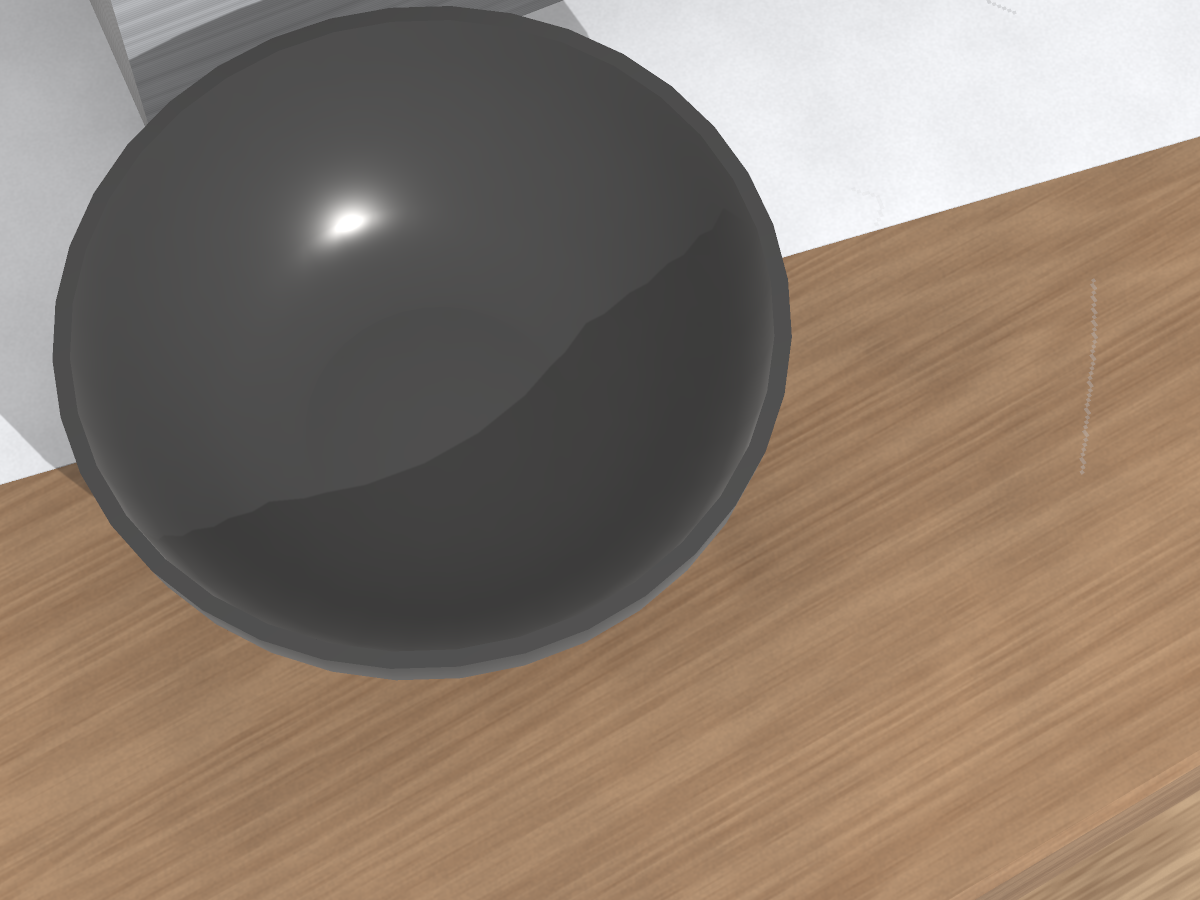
Edge to edge, how wide is the bowl @ (422, 341)?
1. 3.0 centimetres 2. 6.2 centimetres 3. 12.6 centimetres
=> 3
